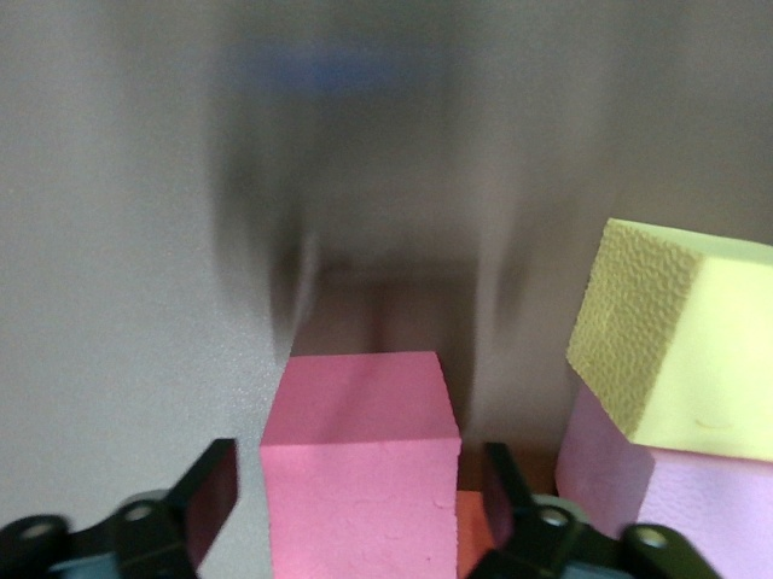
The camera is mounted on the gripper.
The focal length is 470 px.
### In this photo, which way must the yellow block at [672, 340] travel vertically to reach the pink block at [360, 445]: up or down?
down

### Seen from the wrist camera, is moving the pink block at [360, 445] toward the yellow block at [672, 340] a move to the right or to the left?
right

